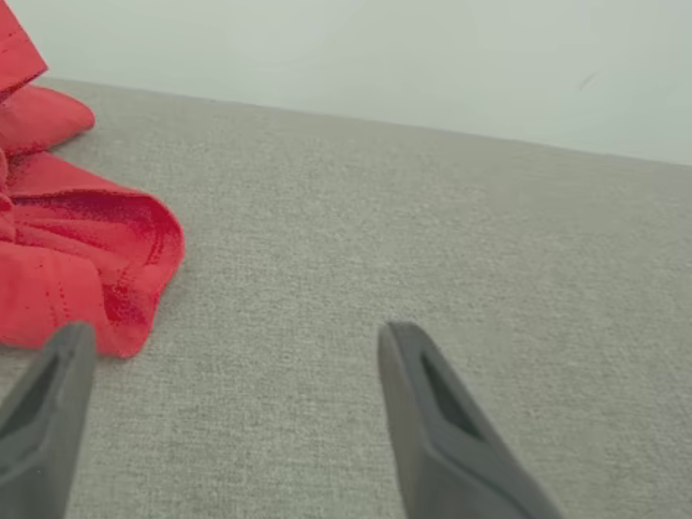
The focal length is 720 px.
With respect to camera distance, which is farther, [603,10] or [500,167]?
[603,10]

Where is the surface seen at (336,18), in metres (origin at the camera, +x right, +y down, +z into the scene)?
(-0.010, -0.200, 0.598)

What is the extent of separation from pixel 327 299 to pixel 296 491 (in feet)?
0.288

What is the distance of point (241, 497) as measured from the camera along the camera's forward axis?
21.3 centimetres

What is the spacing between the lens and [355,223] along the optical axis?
0.337m

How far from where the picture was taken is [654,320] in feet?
1.086

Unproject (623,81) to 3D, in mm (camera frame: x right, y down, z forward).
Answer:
(239, -157, 673)

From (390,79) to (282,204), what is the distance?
1.093 ft

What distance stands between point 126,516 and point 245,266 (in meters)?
0.119

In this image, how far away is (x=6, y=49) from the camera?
0.251m

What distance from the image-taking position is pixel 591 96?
2.222 feet

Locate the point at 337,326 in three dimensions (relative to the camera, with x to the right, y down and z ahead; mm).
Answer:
(-4, 25, 277)

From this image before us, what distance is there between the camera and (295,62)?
615 mm

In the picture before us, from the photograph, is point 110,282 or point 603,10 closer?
point 110,282

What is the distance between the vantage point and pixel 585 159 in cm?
46.9

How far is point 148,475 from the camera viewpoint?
210mm

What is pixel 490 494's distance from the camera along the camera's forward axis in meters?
0.076

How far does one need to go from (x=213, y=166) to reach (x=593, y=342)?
19.0 centimetres

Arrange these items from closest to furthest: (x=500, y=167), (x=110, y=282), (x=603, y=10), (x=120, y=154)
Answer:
(x=110, y=282)
(x=120, y=154)
(x=500, y=167)
(x=603, y=10)

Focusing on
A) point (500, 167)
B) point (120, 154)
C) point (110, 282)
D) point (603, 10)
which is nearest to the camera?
point (110, 282)

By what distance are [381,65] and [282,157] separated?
0.280 m

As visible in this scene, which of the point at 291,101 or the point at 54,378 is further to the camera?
the point at 291,101

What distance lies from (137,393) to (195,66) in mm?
433
